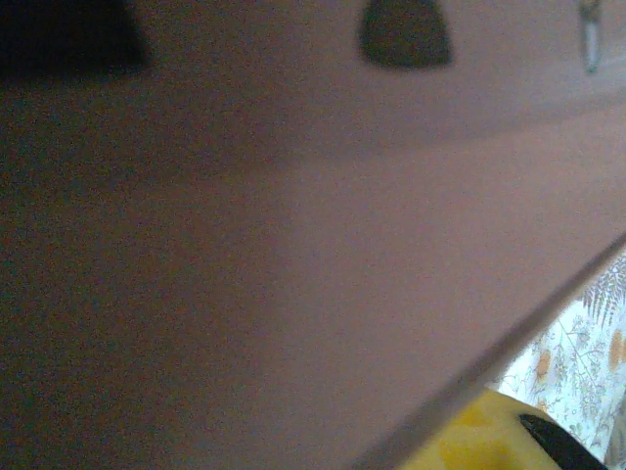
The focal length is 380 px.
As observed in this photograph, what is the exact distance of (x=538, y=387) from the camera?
250 millimetres

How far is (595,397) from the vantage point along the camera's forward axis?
1.089 ft

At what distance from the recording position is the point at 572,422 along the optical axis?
30.1cm

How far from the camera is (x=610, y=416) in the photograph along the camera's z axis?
370mm

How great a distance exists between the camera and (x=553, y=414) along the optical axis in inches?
10.66

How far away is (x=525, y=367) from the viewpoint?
23.4 cm
